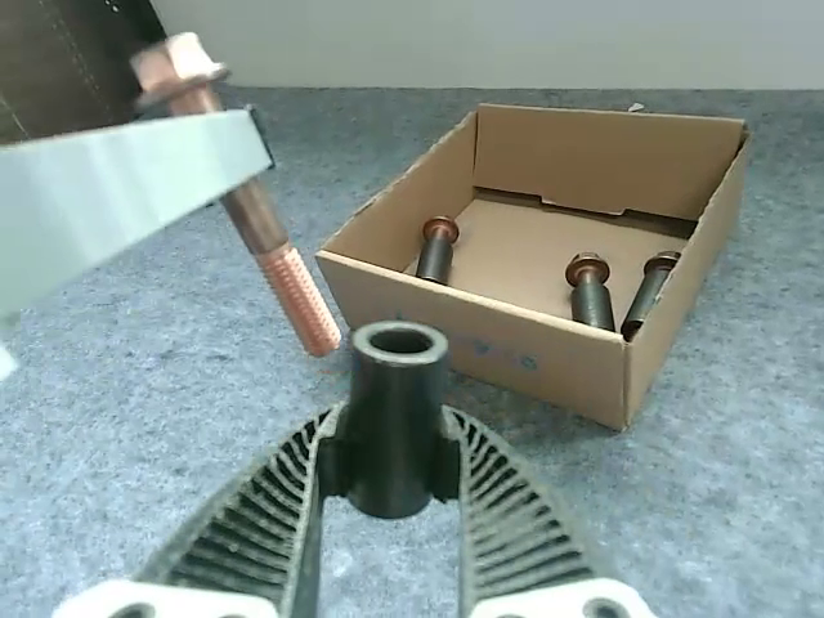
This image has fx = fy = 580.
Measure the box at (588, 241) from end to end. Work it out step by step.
Real size ~ 15.9 cm
Opposite edges: (403, 174), (701, 283)
Apparent size = sqrt((701 - 403)**2 + (283 - 174)**2) = 317 px
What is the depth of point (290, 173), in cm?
46.9
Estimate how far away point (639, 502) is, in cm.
20.4
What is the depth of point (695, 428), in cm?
22.0
